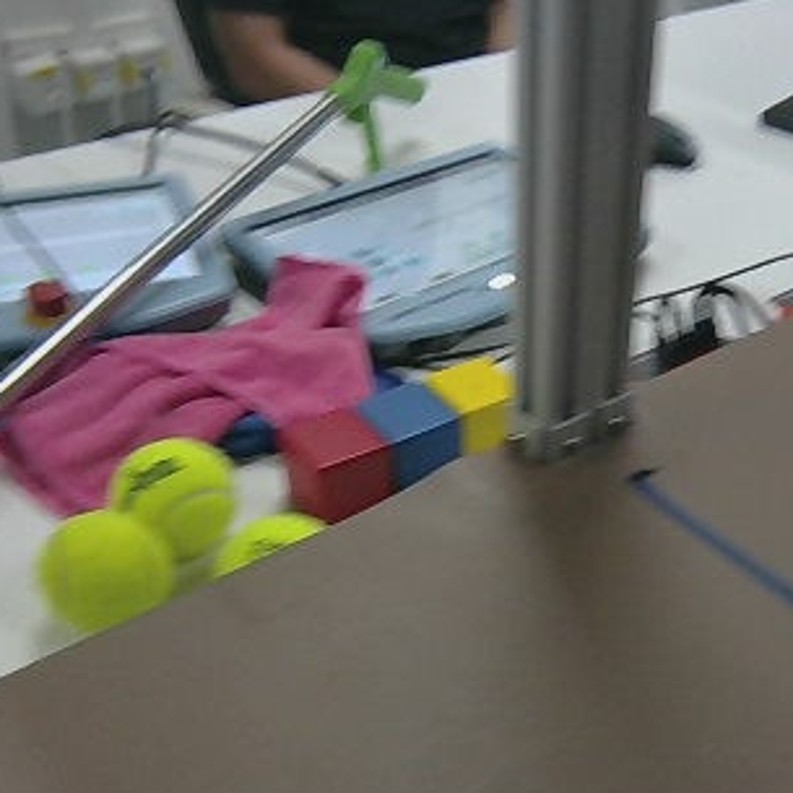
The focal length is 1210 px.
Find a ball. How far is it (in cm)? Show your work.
Pixel: (170, 484)
Edge pixels: (132, 452), (226, 527)
Size in the image = sqrt((226 - 132)**2 + (527 - 452)**2) = 120 px
Actual size ~ 6.4 cm
Depth = focal length * actual size / size in the image = 1210 * 6.4 / 120 = 64.5 cm
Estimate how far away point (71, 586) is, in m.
0.601
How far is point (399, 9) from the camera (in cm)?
156.5
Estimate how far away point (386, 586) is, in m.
0.539
